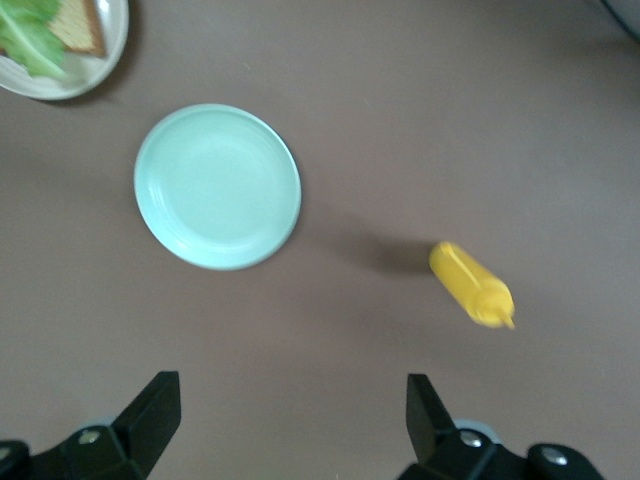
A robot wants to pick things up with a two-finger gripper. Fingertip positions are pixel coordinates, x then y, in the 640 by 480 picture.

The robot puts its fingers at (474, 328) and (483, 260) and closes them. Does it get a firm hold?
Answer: Yes

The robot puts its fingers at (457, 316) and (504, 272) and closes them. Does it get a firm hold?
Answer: Yes

